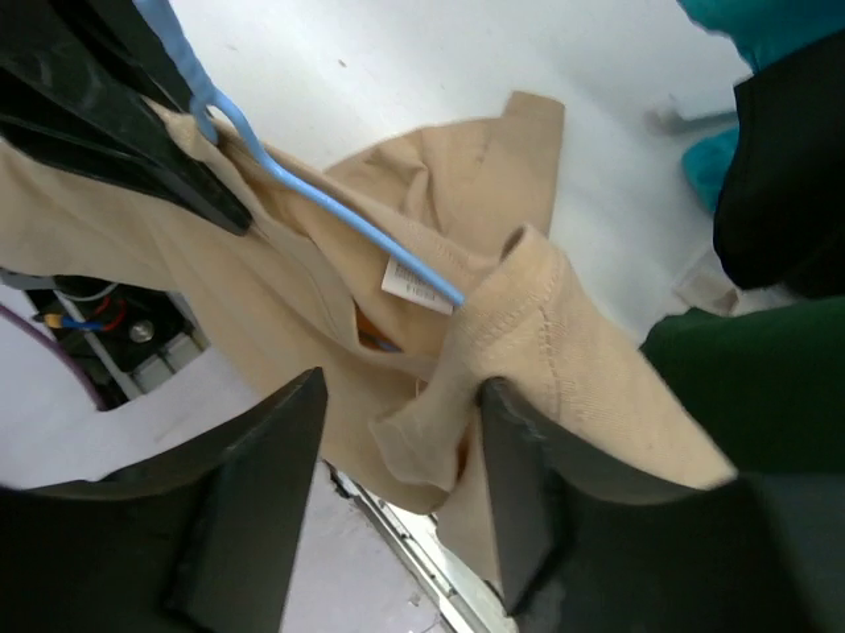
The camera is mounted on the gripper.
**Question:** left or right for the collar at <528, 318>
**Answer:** From what I can see, right.

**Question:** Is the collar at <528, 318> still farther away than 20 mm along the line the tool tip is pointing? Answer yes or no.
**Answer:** no

